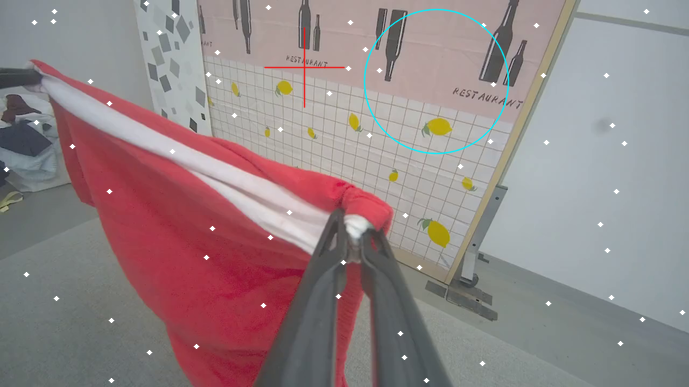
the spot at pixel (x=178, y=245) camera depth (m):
0.18
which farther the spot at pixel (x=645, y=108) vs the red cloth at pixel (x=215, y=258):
spot at pixel (x=645, y=108)
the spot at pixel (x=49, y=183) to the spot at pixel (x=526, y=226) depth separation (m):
0.30
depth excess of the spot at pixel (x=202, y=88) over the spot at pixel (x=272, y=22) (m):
0.33
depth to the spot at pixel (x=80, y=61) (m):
1.22
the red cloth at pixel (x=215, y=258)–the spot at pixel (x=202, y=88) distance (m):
1.36
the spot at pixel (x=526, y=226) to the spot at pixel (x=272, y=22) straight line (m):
1.16
